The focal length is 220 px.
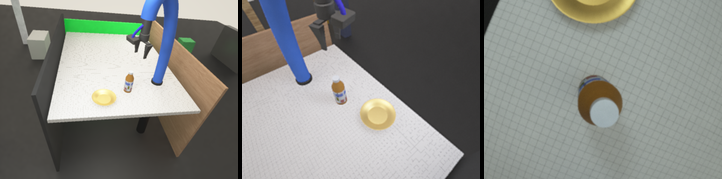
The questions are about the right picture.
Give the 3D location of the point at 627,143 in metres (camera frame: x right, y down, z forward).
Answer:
(0.047, 0.100, 0.404)

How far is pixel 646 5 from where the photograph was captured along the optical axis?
1.220ft

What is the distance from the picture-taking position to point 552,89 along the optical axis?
1.230 feet

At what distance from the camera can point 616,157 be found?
40.6 centimetres

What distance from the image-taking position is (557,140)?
0.389 metres

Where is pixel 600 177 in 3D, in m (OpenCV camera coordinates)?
(-0.004, 0.172, 0.408)

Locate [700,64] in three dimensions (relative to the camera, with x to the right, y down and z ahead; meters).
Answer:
(0.190, -0.049, 0.398)

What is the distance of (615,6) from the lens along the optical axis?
1.164ft

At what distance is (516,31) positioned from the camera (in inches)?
13.93

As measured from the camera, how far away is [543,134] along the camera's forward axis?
0.384 m

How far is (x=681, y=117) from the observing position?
0.409 m

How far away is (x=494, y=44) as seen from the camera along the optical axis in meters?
0.352
